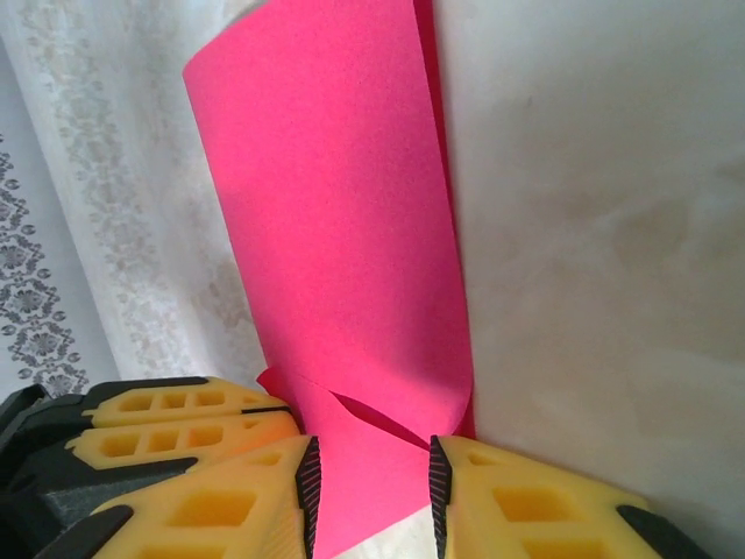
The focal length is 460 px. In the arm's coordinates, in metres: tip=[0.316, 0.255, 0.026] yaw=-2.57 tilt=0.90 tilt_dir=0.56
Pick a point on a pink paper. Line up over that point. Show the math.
Pink paper: at (311, 96)
Going straight down, the gripper lands at: (428, 425)
Gap right in the picture: about -0.038 m
Gap up in the picture: about 0.067 m
Picture right, in the arm's axes = (cos(yaw), sin(yaw)) = (cos(-2.57), sin(-2.57)) = (-0.841, -0.541)
Picture up, in the arm's axes = (-sin(yaw), cos(yaw)) = (0.541, -0.841)
Move = gap right * picture right + gap up * picture up = -0.038 * (-0.841, -0.541) + 0.067 * (0.541, -0.841) = (0.068, -0.036) m
Goal = tip + move = (0.316, 0.255) + (0.068, -0.036) = (0.384, 0.219) m
Distance to move = sqrt(0.068^2 + (-0.036)^2) = 0.077 m
Lined up before moving (within 0.02 m)? 0.077 >= 0.02, so no
